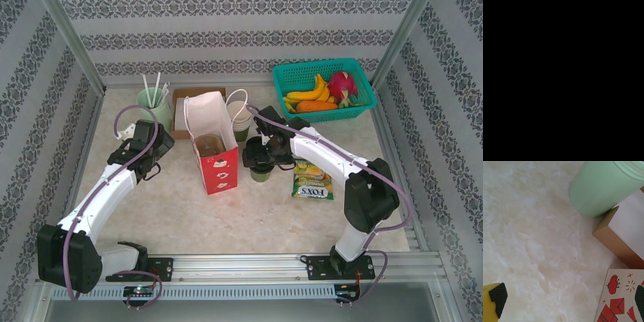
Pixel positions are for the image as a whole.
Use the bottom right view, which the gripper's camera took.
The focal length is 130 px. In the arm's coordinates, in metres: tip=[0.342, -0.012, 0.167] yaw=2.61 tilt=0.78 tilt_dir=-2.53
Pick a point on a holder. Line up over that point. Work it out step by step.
Holder: pixel (606, 188)
Where the gripper would land: (537, 280)
Offset right in the image ~ 0.082 m
Offset up in the image ~ 0.143 m
Image right, in the arm's axes = (cos(yaw), sin(yaw)) = (cos(2.61), sin(2.61)) = (-0.862, 0.507)
Image up, in the arm's axes = (-sin(yaw), cos(yaw)) = (-0.507, -0.862)
Move = offset right * image right + offset up * image up = 0.082 * (-0.862, 0.507) + 0.143 * (-0.507, -0.862) = (-0.143, -0.082) m
New position = tip + move = (0.342, -0.012) + (-0.143, -0.082) = (0.199, -0.094) m
Length of the move = sqrt((-0.143)**2 + (-0.082)**2) = 0.165 m
Lined up before moving (within 0.02 m)? 0.165 >= 0.02, so no
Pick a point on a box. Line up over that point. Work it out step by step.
Box: pixel (642, 235)
Where the gripper would land: (537, 280)
Offset right in the image ~ 0.248 m
Offset up in the image ~ 0.107 m
Image right, in the arm's axes = (cos(yaw), sin(yaw)) = (cos(2.61), sin(2.61)) = (-0.862, 0.507)
Image up, in the arm's axes = (-sin(yaw), cos(yaw)) = (-0.507, -0.862)
Move = offset right * image right + offset up * image up = 0.248 * (-0.862, 0.507) + 0.107 * (-0.507, -0.862) = (-0.268, 0.034) m
New position = tip + move = (0.342, -0.012) + (-0.268, 0.034) = (0.074, 0.022) m
Length of the move = sqrt((-0.268)**2 + 0.034**2) = 0.270 m
Lined up before moving (within 0.02 m)? 0.270 >= 0.02, so no
